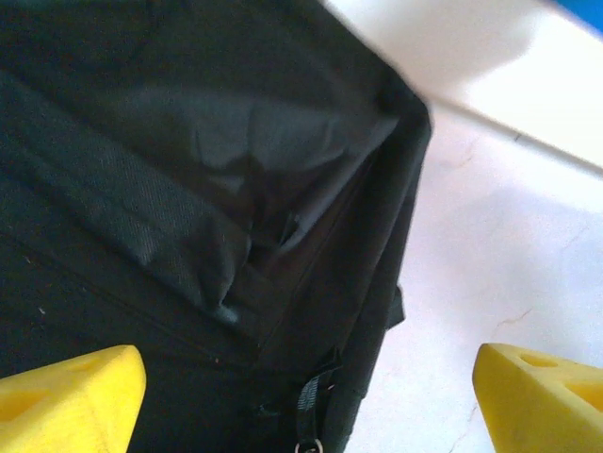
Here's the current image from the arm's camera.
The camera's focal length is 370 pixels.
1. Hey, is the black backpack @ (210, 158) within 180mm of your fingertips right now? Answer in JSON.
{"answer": true}
